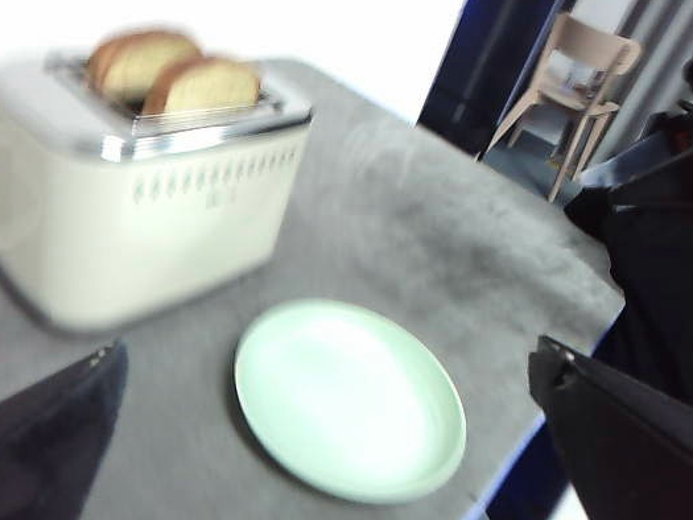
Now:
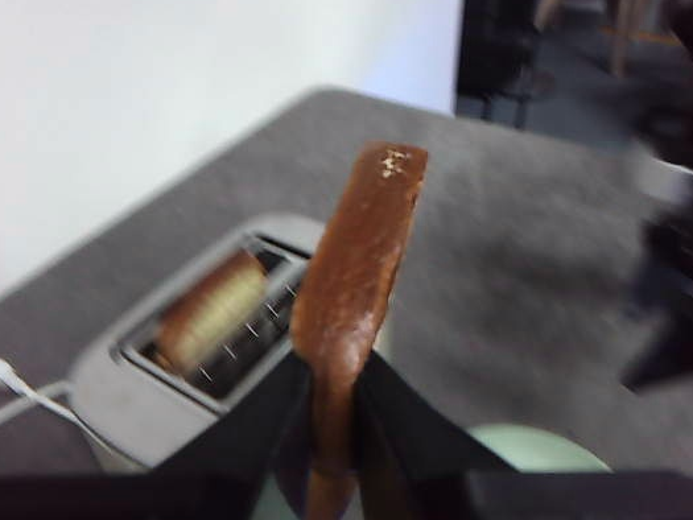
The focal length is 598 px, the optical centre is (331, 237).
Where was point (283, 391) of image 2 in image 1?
on the gripper
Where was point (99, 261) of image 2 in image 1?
hidden
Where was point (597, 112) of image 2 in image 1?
hidden
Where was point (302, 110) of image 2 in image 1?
[275, 67]
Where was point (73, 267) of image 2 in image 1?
hidden
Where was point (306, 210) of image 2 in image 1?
hidden
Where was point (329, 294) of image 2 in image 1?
moved
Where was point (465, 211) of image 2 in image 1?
[388, 179]
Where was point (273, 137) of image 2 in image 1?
hidden
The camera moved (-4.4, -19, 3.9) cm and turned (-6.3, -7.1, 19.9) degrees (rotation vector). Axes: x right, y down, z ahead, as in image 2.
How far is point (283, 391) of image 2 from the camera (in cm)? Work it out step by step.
Same point in image 1: it moves with the camera, so can't triangulate
Depth by eye ≈ 10.3 cm
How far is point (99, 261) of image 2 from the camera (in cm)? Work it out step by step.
Same point in image 1: hidden, so can't triangulate
Depth by eye ≈ 80.1 cm
